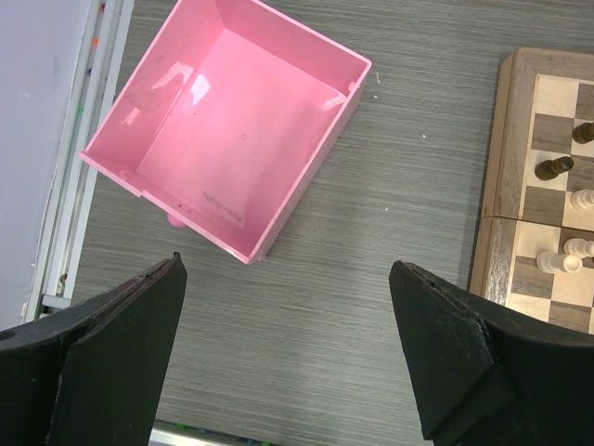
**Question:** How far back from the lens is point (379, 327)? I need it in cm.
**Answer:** Approx. 31.1 centimeters.

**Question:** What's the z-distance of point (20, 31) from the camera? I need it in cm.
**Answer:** Approx. 32.8 centimeters.

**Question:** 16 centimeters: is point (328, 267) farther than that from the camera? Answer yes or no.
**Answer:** Yes.

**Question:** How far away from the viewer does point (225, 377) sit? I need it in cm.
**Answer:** Approx. 31.7 centimeters.

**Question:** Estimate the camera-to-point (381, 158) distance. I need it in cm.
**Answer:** Approx. 32.0 centimeters.

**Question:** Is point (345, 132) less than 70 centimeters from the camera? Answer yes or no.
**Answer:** Yes.

